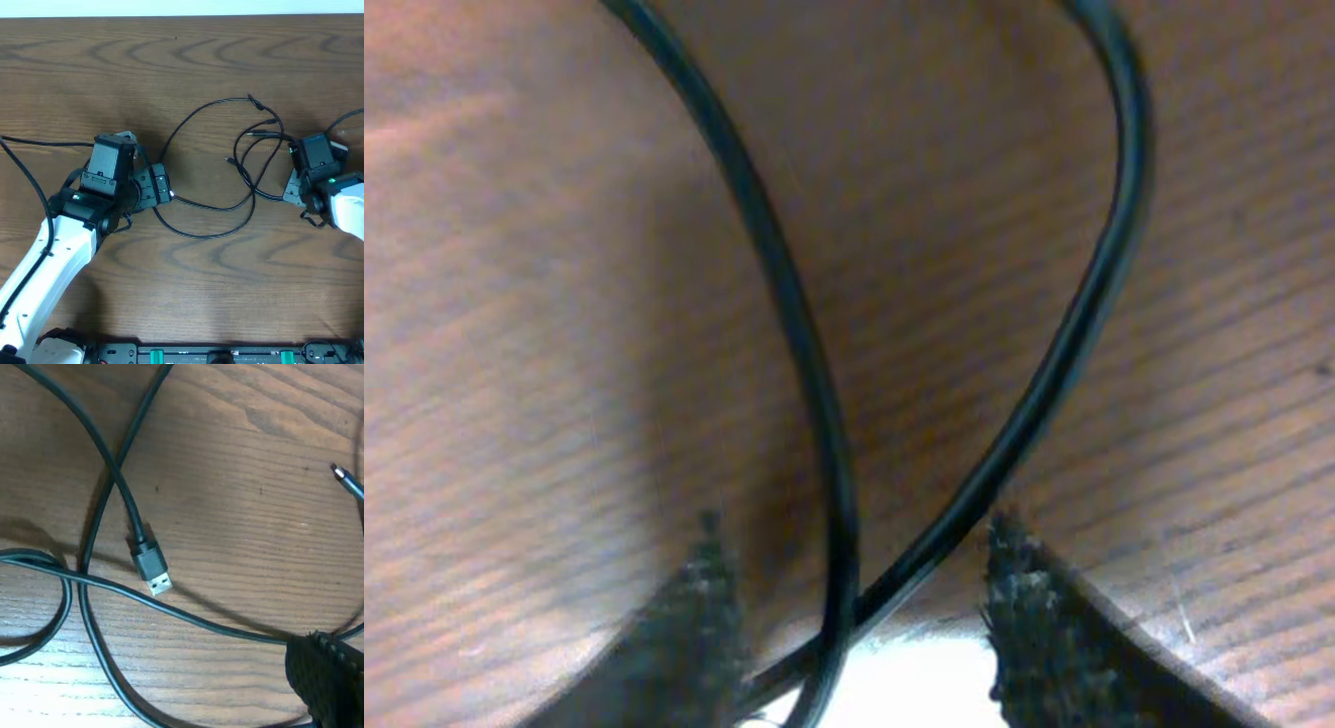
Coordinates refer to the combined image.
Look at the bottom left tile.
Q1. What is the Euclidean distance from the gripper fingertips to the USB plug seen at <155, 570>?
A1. 9.7 cm

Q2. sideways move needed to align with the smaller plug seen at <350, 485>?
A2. right: 14.0 cm

